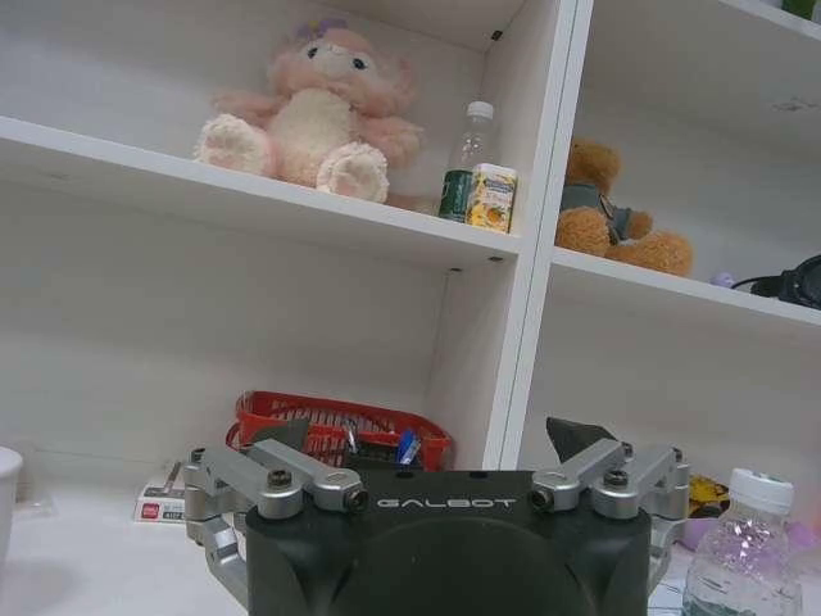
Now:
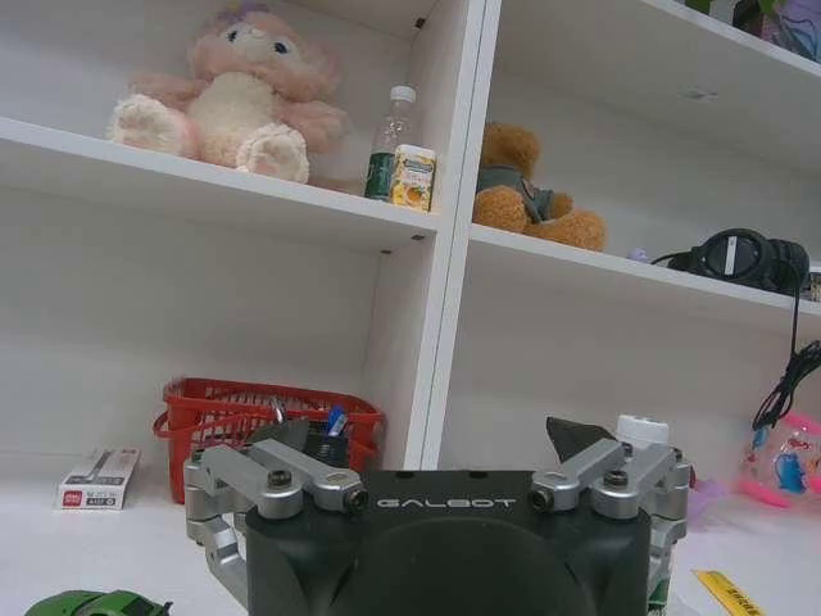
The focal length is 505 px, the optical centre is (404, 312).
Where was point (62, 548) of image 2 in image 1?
[144, 565]
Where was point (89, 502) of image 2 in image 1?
[165, 515]
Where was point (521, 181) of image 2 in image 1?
[599, 199]
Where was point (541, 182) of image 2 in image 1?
[619, 200]
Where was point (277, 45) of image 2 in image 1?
[356, 61]
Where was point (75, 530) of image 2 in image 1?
[154, 545]
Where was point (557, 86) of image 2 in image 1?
[635, 98]
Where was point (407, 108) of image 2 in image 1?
[484, 124]
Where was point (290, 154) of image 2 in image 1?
[371, 174]
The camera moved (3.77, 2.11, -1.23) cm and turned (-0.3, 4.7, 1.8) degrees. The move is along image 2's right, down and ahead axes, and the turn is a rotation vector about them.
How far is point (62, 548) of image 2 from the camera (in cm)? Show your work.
Same point in image 1: (144, 565)
Lens distortion: small
Without the rotation = (144, 565) rotated by (0.3, -4.7, -1.8) degrees = (99, 583)
Disparity in x = 99 - 62 = 37 px
Pixels from centre = 99 - 404 = -305 px
Depth = (focal length × move right - pixels from centre × move ahead) / disparity = (505 × 3.77 - (-305) × (-1.23)) / 37 = (1903.85 - 375.15) / 37 = 1528.7 / 37 = 41.3 cm
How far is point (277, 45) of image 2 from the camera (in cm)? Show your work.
Same point in image 1: (356, 61)
Lens distortion: small
Without the rotation = (356, 61) rotated by (0.3, -4.7, -1.8) degrees = (306, 57)
Disparity in x = 306 - 277 = 29 px
Pixels from centre = 306 - 404 = -98 px
Depth = (focal length × move right - pixels from centre × move ahead) / disparity = (505 × 3.77 - (-98) × (-1.23)) / 29 = (1903.85 - 120.54) / 29 = 1783.31 / 29 = 61.5 cm
